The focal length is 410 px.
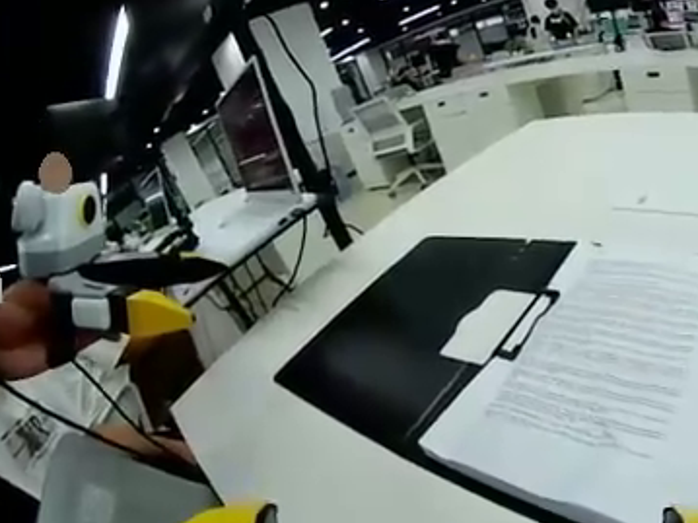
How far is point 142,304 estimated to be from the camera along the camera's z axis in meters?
0.252

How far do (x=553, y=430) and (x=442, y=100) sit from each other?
289.2 cm

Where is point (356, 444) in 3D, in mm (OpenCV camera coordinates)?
(2, 156, 331)

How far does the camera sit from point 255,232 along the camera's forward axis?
65.0 cm

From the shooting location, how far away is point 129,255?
1.133 feet

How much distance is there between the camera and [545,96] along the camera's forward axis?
2.846 m

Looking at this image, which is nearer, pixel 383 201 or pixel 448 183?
pixel 448 183

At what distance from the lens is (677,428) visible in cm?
17.9

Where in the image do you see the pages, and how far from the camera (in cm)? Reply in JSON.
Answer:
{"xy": [621, 374], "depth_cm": 24.2}

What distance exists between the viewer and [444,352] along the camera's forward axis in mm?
380

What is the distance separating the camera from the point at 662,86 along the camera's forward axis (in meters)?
1.611

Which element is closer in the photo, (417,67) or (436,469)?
(436,469)

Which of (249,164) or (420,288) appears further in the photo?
(249,164)

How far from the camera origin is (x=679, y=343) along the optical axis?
23.3 cm

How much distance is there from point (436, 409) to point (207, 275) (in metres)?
0.237

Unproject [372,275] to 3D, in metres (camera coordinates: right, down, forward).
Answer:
(0.035, 0.020, 0.617)

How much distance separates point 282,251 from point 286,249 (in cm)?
2.3

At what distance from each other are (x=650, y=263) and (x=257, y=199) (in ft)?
2.392
